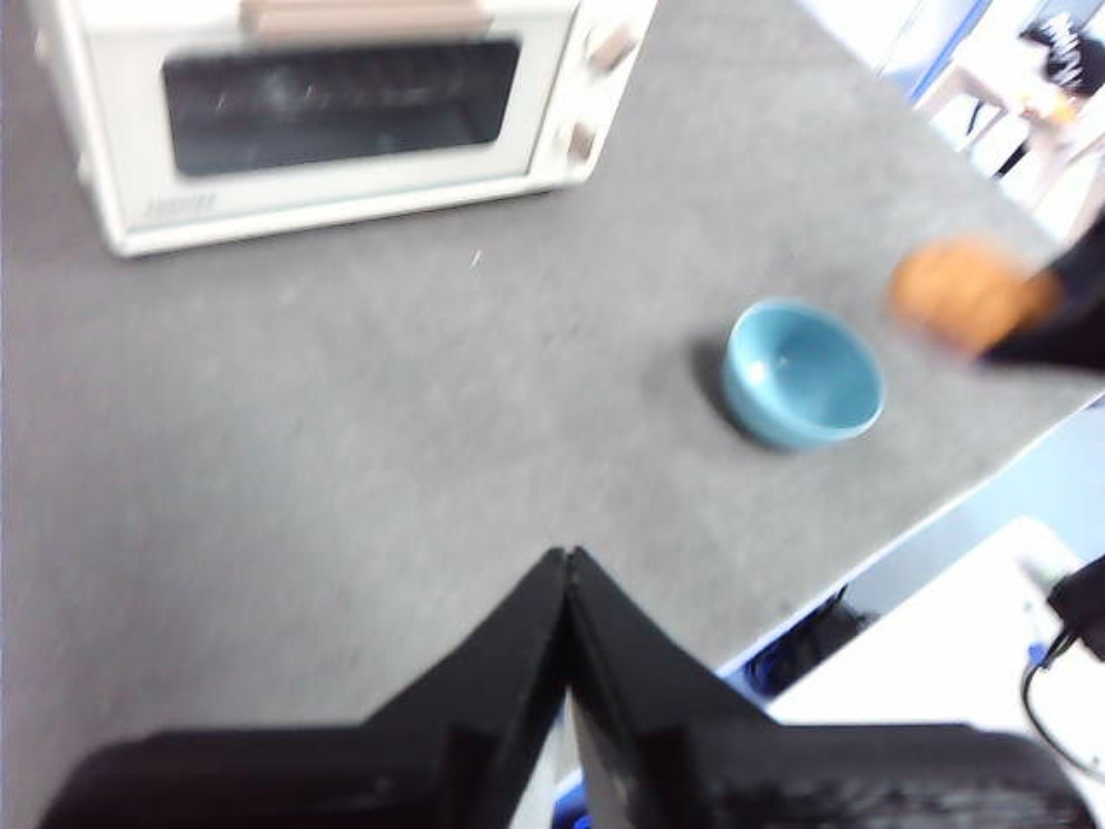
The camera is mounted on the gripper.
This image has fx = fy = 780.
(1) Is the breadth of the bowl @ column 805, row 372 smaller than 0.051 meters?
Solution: no
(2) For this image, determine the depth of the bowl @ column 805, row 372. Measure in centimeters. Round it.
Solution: 62
